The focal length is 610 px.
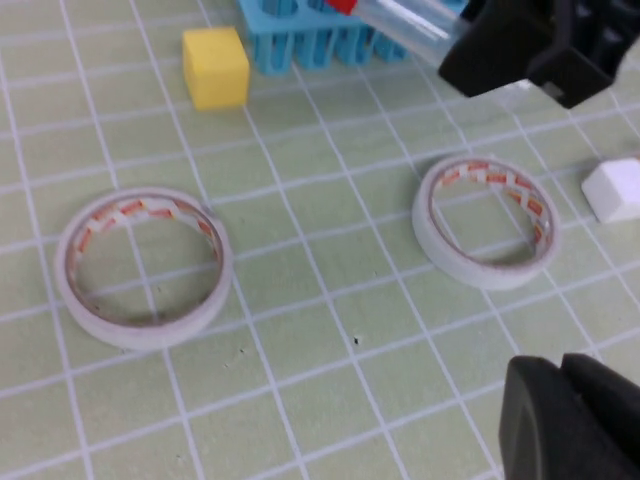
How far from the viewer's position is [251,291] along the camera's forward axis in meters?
0.371

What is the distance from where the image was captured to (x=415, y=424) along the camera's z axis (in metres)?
0.346

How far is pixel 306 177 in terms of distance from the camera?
42.5 cm

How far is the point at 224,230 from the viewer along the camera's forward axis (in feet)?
1.211

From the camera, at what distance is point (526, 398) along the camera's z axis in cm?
10.1

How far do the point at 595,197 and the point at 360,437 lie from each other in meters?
0.252

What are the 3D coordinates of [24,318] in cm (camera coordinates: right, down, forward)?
(-16.5, 4.0, 34.0)

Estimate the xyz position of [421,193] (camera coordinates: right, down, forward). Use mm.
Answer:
(67, -36, 409)

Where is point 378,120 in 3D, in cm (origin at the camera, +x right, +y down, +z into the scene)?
(4.3, -9.7, 46.6)

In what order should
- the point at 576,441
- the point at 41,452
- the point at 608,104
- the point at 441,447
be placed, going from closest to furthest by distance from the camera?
the point at 576,441, the point at 41,452, the point at 441,447, the point at 608,104

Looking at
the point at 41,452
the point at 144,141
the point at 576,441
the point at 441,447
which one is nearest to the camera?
the point at 576,441

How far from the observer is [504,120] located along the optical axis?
48.9cm

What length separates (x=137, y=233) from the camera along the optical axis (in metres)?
0.380

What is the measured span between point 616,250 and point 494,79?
0.221m

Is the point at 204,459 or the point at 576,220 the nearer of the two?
the point at 204,459

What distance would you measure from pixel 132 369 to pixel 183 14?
0.300 meters

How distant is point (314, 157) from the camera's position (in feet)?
1.430

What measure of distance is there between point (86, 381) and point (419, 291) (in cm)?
20.4

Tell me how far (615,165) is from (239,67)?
0.898ft

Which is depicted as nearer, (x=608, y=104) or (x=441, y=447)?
(x=441, y=447)

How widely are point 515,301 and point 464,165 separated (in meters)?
0.102

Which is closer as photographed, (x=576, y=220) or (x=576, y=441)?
(x=576, y=441)

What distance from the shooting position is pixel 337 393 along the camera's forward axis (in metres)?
0.347
